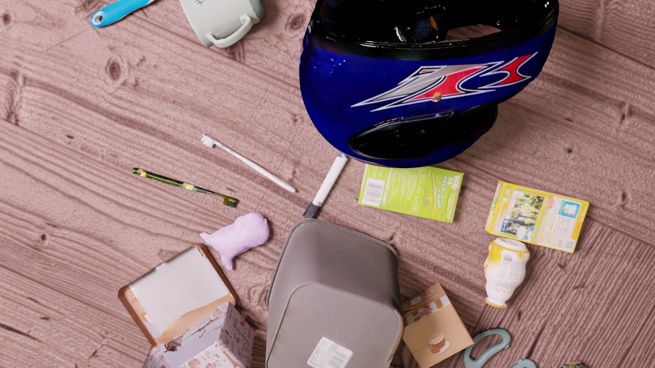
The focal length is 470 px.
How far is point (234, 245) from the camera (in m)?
0.77
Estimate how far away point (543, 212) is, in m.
0.74
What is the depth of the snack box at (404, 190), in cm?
76.6
